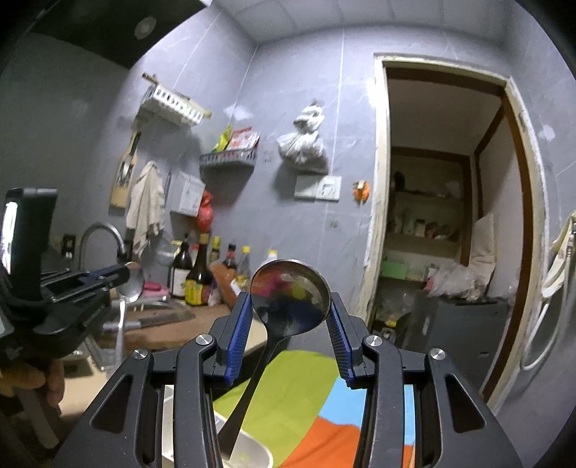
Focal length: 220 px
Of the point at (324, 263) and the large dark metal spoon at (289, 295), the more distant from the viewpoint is the point at (324, 263).
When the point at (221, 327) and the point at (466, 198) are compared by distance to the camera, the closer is the point at (221, 327).
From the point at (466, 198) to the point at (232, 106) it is 195.6 cm.
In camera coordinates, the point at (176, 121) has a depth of 72.7 cm.
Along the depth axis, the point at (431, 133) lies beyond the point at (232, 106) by 54.7 cm.
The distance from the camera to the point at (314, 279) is 10.6 cm.
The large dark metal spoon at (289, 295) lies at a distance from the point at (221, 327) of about 3.7 cm.
